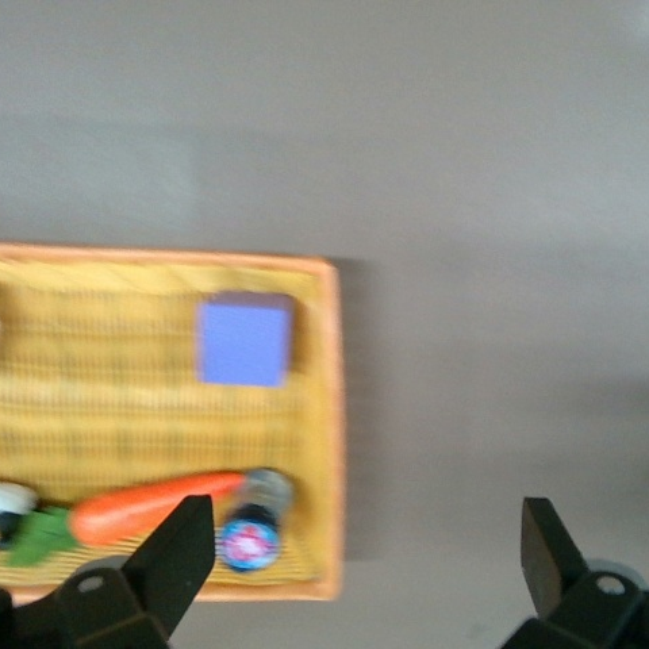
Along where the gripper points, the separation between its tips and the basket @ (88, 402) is 28.2cm.
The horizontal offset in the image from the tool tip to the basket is 25.9cm left.
